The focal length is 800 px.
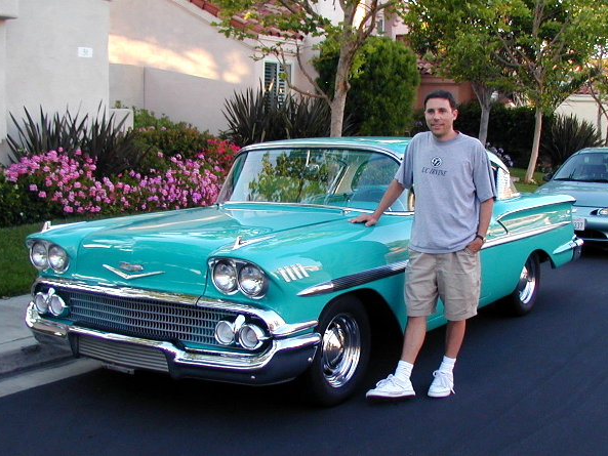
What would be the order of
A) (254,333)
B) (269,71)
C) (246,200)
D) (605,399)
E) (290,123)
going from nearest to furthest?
(254,333) → (605,399) → (246,200) → (290,123) → (269,71)

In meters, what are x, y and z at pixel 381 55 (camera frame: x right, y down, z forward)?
(1.71, -3.78, 17.64)

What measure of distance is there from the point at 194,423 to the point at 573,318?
159 inches

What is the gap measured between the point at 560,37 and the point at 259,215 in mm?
14261

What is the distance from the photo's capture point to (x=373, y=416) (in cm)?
465

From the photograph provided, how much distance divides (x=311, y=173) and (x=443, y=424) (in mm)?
2111

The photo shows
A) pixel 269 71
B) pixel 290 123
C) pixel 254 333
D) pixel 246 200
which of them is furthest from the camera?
pixel 269 71

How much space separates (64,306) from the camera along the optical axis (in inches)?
188

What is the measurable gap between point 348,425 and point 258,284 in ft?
3.26

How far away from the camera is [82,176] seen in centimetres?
1046

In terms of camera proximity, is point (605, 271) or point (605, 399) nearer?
point (605, 399)

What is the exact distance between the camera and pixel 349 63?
35.7ft

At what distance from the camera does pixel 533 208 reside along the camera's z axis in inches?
269

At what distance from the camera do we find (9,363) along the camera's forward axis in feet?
17.8

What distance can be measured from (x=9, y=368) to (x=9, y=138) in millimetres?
5580

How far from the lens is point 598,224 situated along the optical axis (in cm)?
1023

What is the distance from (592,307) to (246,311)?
15.1 ft

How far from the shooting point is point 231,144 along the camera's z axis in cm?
1403

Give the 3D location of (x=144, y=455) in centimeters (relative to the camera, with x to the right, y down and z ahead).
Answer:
(-81, 115, 407)

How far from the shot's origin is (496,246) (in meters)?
6.05

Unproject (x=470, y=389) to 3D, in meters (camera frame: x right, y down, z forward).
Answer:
(1.07, 1.04, 5.16)

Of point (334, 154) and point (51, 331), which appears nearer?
point (51, 331)

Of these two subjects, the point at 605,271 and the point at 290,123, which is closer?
the point at 605,271
